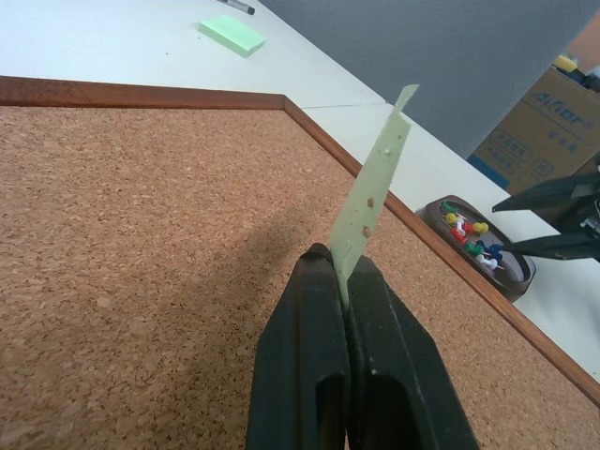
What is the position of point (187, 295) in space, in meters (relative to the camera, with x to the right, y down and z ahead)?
(-0.038, 0.022, 0.121)

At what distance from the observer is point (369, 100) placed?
0.475 m

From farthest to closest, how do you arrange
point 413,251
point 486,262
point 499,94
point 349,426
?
point 499,94 → point 486,262 → point 413,251 → point 349,426

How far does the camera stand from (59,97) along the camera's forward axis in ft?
0.518

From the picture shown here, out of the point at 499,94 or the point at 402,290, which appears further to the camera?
the point at 499,94

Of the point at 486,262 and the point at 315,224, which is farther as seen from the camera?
the point at 486,262

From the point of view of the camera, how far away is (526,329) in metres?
0.212

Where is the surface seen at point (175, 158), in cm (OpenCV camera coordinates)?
(-5.8, -3.2, 17.0)

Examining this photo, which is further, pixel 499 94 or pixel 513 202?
pixel 499 94

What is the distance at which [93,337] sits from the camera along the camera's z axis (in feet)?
0.319

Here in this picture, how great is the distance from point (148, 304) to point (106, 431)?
0.037m

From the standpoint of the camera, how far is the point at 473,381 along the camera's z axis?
16.1cm

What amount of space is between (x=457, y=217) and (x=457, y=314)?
0.117 metres

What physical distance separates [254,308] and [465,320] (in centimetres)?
12.1

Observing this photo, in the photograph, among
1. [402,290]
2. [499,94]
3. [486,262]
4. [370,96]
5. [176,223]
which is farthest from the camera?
[499,94]

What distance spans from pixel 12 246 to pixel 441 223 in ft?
0.809

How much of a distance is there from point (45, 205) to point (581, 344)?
0.329 meters

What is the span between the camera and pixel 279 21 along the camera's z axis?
22.31 inches

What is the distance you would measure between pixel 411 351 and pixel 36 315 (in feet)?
0.306

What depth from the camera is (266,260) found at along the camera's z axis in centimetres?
15.1

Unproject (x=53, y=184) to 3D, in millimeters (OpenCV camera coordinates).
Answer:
(-86, -15, 126)

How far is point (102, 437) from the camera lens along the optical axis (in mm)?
83

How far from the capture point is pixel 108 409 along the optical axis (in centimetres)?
8.8
